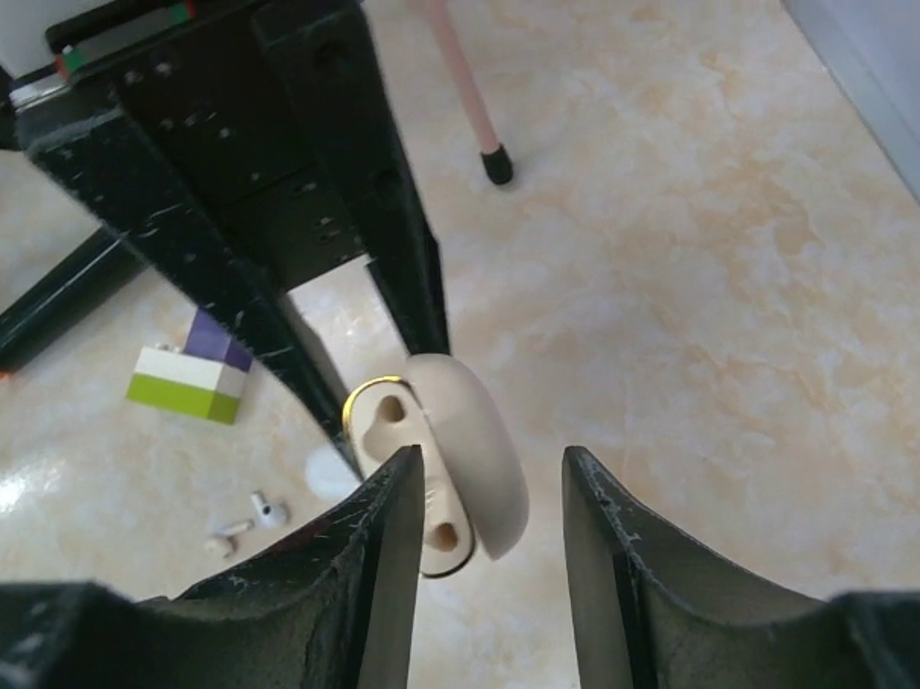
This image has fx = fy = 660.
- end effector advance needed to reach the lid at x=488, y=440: 1 centimeter
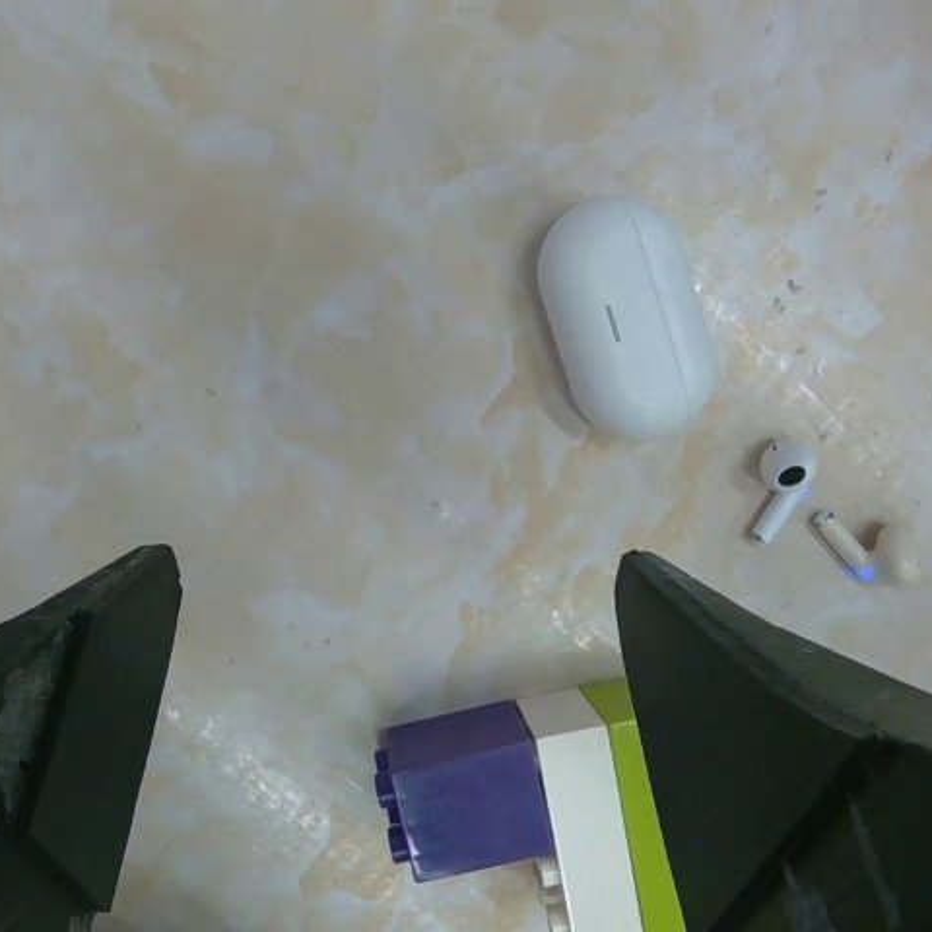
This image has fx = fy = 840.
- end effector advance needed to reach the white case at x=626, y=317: 9 centimeters
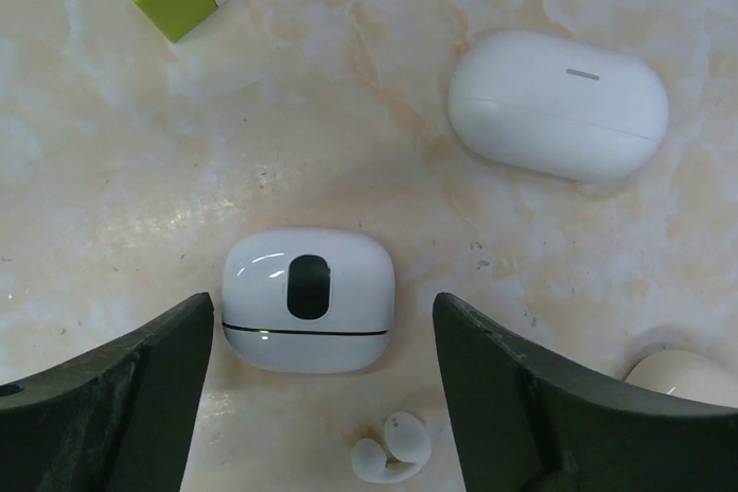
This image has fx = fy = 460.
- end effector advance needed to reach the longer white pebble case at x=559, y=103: 3 centimeters
